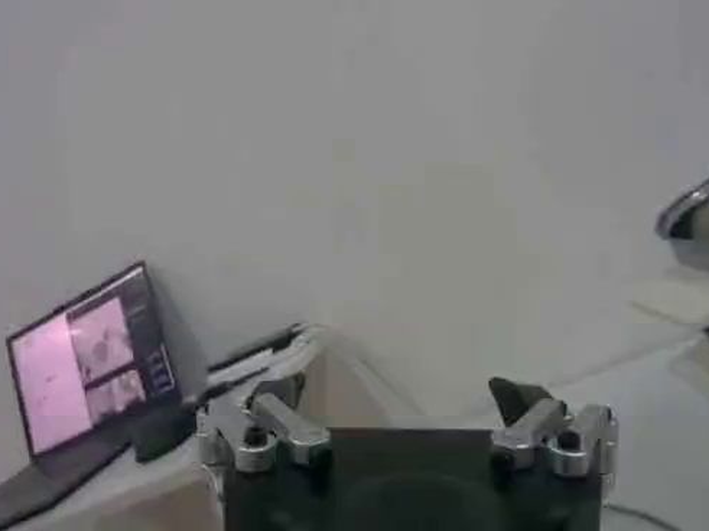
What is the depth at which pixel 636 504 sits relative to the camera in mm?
404

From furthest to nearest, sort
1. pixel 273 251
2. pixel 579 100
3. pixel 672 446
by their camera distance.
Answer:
pixel 273 251 > pixel 579 100 > pixel 672 446

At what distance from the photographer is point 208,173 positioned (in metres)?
0.797

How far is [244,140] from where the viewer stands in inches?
30.23

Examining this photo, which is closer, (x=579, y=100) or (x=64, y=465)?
(x=579, y=100)

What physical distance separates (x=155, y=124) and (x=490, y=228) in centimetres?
57.8

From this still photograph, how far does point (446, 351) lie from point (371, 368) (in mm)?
122

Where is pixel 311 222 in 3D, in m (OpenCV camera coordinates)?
(-0.066, -0.066, 0.748)

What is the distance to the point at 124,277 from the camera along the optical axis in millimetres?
866

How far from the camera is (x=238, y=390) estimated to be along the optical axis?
0.659 metres

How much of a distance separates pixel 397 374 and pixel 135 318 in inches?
18.41

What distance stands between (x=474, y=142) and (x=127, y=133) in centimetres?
58.8

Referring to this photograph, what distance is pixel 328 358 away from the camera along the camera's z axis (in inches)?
30.02

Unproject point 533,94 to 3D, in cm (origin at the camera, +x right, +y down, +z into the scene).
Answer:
(23.8, -22.7, 62.2)

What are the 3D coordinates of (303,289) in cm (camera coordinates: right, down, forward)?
(-7.9, 3.8, 76.5)

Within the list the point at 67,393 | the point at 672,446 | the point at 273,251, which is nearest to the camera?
the point at 672,446

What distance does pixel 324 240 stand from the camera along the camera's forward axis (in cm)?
74.5

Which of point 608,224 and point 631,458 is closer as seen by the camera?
point 631,458

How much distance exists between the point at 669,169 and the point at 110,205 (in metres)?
0.883

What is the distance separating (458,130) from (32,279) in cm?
85.1

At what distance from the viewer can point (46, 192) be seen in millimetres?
916

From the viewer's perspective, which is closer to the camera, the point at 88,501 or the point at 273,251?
the point at 88,501

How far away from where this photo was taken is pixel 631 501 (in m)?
0.410
